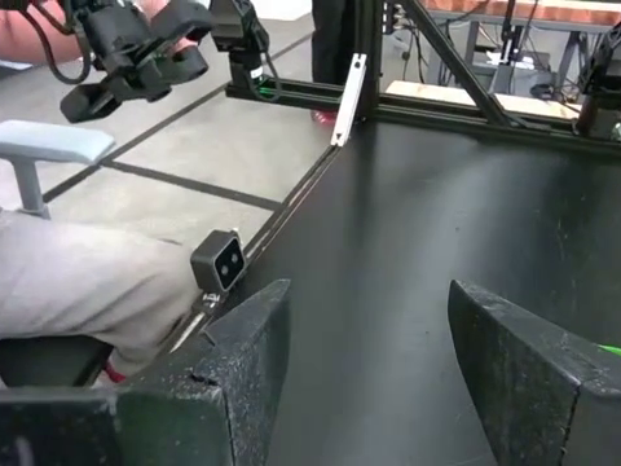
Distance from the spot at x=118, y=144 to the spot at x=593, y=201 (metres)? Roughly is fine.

~2.49 m

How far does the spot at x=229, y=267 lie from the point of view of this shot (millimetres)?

~415 mm

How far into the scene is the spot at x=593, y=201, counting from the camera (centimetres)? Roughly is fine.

~50 cm

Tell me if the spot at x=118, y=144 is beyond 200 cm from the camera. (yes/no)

Yes

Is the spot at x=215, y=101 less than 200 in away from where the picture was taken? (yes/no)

Yes

